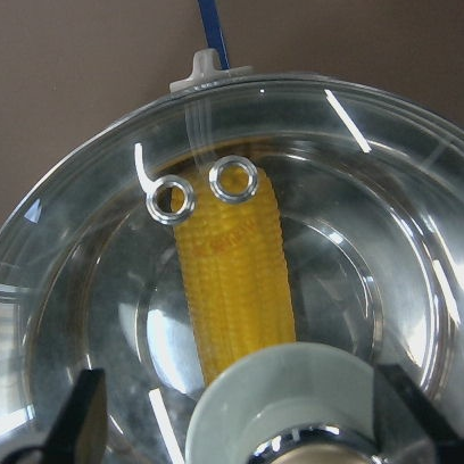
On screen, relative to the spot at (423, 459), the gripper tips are higher.
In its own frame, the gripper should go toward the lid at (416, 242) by 3.8 inches right and 0.9 inches up.
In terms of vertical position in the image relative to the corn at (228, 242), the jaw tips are further down.
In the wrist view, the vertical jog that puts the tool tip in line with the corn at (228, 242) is 1.1 inches up.
